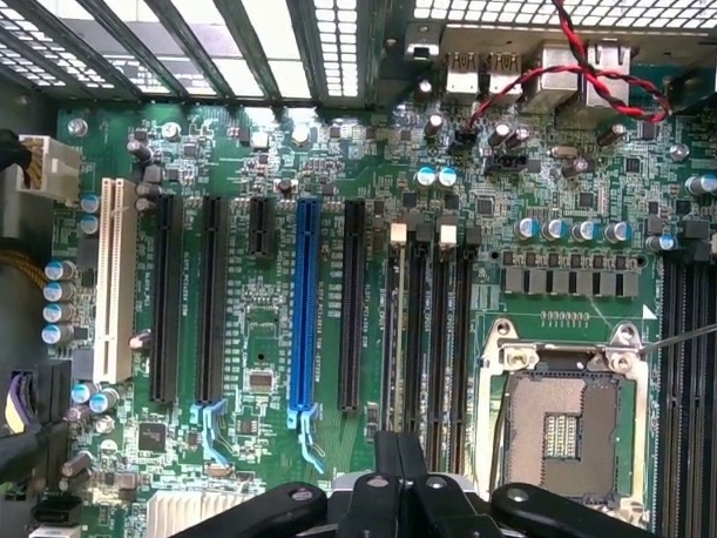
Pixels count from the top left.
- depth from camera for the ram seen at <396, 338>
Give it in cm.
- 20.3 centimetres
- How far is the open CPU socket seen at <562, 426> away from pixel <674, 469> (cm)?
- 5.4 centimetres
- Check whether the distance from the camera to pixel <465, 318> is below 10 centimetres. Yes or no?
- No
